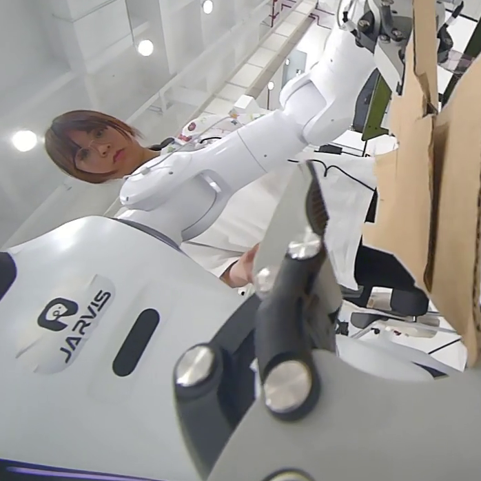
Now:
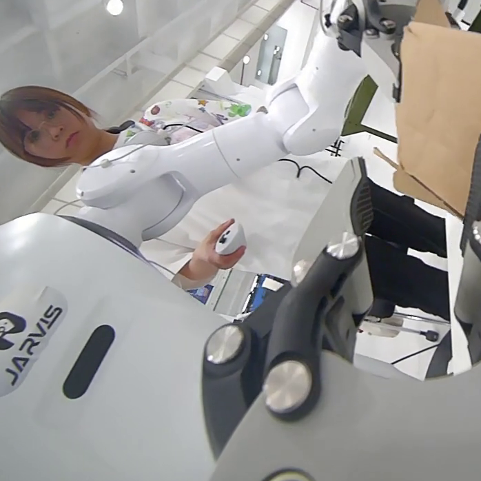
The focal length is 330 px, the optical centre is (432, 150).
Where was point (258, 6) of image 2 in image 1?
[277, 33]
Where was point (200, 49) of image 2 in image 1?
[227, 80]
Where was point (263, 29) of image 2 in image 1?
[284, 55]
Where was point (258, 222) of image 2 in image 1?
hidden
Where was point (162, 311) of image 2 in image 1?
[203, 296]
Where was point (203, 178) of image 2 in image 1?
[234, 174]
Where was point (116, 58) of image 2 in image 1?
[151, 96]
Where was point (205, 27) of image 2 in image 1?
[230, 59]
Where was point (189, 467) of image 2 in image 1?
hidden
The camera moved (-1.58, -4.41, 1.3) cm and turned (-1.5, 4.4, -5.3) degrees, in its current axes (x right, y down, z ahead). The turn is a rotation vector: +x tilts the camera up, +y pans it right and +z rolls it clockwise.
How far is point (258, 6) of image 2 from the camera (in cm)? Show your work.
In image 1: (277, 33)
Lens distortion: small
Corrected for the turn = (277, 33) rotated by (1.5, -4.4, 5.3) degrees = (256, 3)
Disparity in y = 3 - 6 = -3 px, too small to triangulate
Depth ~ 571.3 cm
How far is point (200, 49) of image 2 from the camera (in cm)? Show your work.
In image 1: (227, 80)
Lens distortion: too large to triangulate
Depth ~ 529.9 cm
